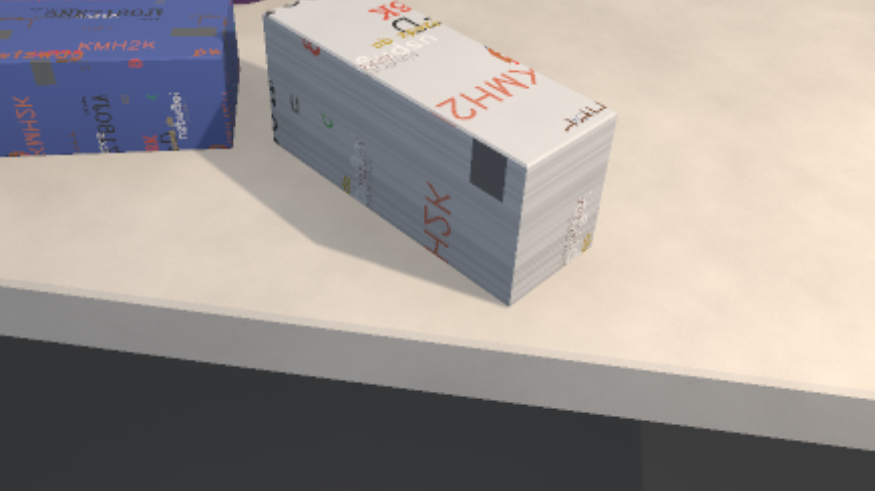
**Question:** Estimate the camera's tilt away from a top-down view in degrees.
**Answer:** 49

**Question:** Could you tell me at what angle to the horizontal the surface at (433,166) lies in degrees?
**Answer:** 90

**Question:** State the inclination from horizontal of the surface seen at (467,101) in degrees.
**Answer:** 0

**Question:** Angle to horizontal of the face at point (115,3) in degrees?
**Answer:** 0

